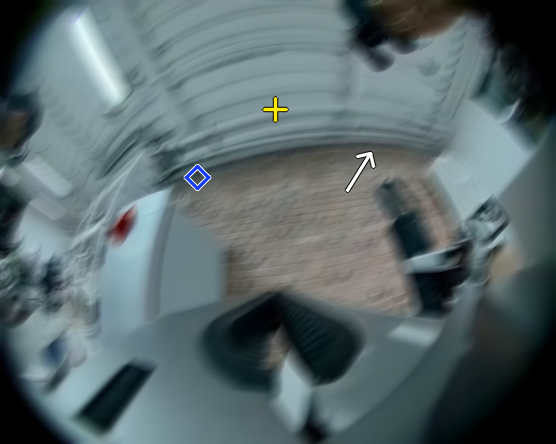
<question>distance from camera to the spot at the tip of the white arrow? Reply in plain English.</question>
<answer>4.0 feet from the camera.</answer>
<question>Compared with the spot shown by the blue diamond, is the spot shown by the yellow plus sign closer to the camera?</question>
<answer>yep</answer>
